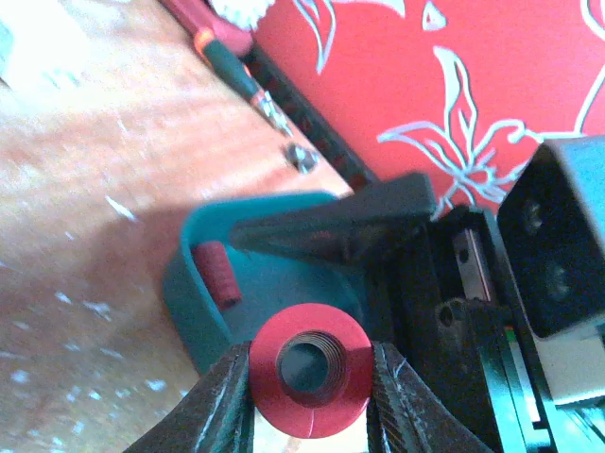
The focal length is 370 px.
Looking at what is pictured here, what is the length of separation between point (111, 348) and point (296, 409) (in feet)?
0.657

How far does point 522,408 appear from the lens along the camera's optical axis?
11.0 centimetres

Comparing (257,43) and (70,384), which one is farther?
(257,43)

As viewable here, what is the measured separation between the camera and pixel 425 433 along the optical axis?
0.053 meters

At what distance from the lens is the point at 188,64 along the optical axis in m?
0.509

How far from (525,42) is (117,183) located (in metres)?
0.577

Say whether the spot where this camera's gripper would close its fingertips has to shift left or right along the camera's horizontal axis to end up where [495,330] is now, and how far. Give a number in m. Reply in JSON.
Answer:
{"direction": "right", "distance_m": 0.060}

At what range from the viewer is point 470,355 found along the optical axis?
0.118m

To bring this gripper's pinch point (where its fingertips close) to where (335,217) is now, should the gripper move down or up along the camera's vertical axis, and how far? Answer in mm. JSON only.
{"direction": "up", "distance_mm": 39}

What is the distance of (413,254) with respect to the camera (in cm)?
15.9

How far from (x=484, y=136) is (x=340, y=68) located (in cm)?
27.0

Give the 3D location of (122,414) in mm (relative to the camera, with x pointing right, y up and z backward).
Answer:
(-113, -111, -220)

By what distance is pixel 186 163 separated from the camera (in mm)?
390

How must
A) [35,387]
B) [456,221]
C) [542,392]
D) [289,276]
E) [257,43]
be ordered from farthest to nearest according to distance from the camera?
1. [257,43]
2. [289,276]
3. [35,387]
4. [456,221]
5. [542,392]

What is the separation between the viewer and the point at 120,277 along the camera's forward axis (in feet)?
0.885

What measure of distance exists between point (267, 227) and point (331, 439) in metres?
0.250

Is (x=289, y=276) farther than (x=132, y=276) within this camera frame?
Yes

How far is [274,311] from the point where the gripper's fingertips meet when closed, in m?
0.258

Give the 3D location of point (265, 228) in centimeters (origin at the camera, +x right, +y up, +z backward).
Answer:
(-1.6, 0.1, -13.6)

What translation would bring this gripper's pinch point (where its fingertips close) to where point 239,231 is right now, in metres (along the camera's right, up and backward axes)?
(-0.026, 0.033, -0.041)

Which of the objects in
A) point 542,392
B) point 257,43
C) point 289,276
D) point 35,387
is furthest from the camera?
point 257,43

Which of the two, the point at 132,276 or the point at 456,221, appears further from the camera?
the point at 132,276

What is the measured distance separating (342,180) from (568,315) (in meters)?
0.545

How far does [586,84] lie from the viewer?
1.716 feet

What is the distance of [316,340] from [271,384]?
1.8cm

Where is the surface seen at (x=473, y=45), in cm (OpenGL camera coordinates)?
(25.1, 28.4, -55.8)

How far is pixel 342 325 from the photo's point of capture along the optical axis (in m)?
0.092
